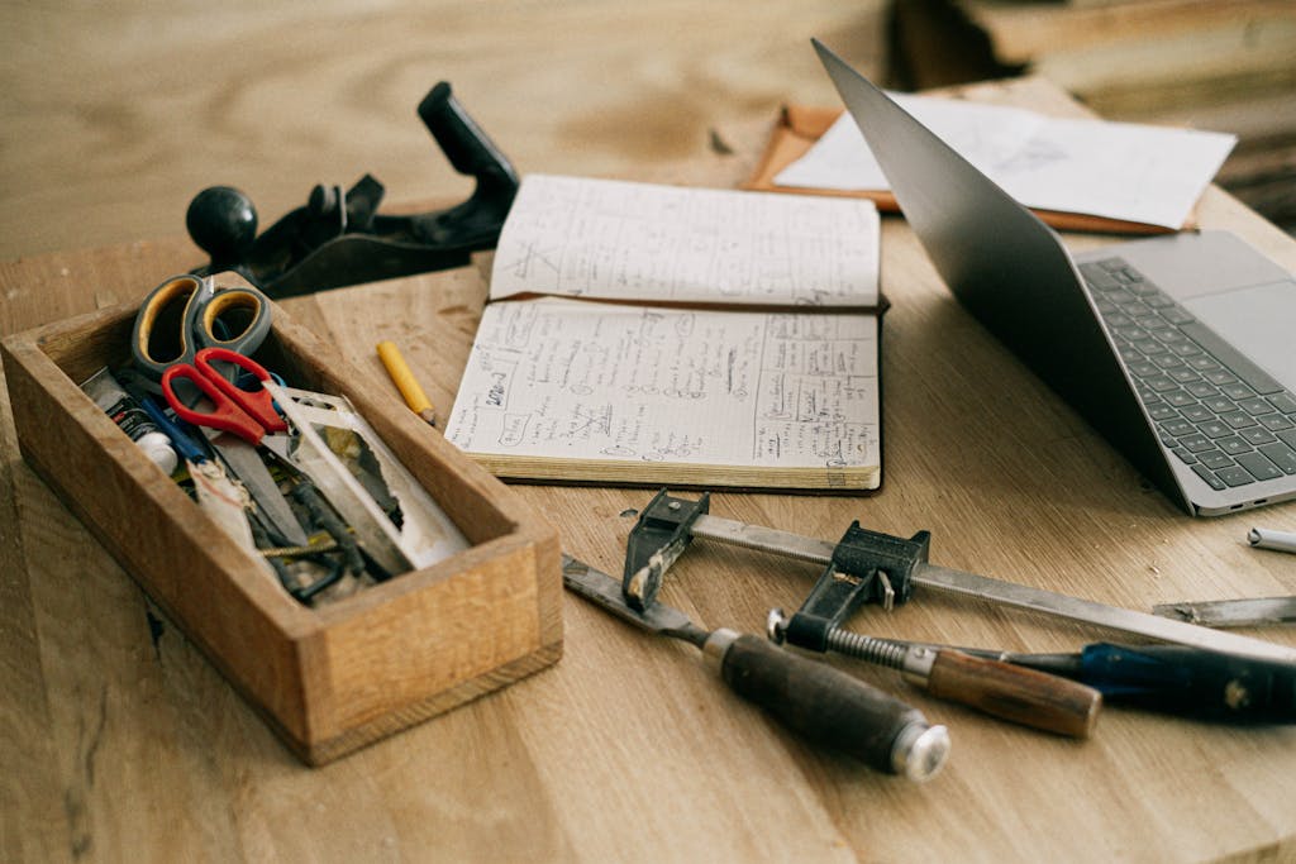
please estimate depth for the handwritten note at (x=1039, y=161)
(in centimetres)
117.6 cm.
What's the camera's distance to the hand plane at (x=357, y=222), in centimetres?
111.6 cm.
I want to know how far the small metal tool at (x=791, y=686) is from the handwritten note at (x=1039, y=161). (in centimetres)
53.4 cm.
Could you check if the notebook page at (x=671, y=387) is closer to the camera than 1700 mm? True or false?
True.
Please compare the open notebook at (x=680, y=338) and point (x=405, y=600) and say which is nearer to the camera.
Point (x=405, y=600).
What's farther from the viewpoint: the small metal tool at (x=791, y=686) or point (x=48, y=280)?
Point (x=48, y=280).
